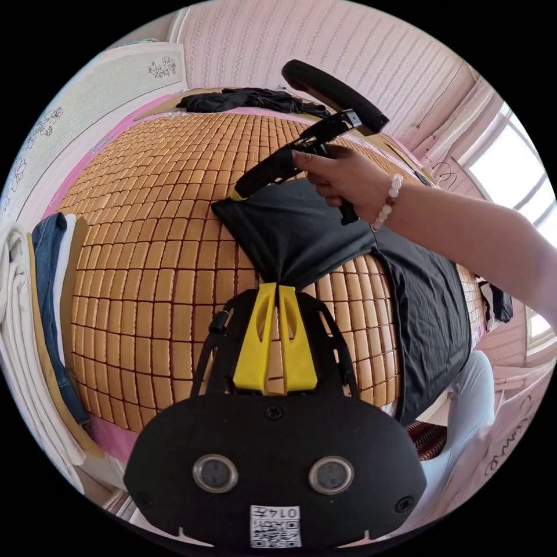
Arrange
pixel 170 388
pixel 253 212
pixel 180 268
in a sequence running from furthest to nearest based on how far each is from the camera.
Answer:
pixel 253 212
pixel 180 268
pixel 170 388

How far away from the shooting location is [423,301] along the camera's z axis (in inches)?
10.91

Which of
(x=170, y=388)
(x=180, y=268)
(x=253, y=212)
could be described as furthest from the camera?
(x=253, y=212)

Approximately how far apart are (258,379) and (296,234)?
0.212 metres

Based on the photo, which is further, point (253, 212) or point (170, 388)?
point (253, 212)

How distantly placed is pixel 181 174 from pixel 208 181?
0.066 metres

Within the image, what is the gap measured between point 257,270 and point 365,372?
211mm

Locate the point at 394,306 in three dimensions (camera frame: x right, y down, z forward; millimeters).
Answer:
(201, 38, 249)

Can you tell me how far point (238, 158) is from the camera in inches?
11.23

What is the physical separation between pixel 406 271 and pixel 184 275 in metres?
0.406

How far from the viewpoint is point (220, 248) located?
0.206 meters

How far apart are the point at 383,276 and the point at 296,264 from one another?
17.2 cm

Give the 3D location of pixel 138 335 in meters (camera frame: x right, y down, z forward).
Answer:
(-0.170, 0.061, 0.146)

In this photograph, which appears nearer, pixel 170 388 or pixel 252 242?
pixel 170 388

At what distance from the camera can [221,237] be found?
0.212 meters

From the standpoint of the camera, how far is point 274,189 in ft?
0.850

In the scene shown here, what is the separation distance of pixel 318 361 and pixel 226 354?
0.042m

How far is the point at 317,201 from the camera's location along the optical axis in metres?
0.277

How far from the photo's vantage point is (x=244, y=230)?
21.8cm

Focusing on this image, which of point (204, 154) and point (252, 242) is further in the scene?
point (204, 154)

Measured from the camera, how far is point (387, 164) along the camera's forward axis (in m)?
0.558

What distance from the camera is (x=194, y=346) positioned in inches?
6.29

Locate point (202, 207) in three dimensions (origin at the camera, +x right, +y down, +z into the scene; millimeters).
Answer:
(-123, -120, 221)
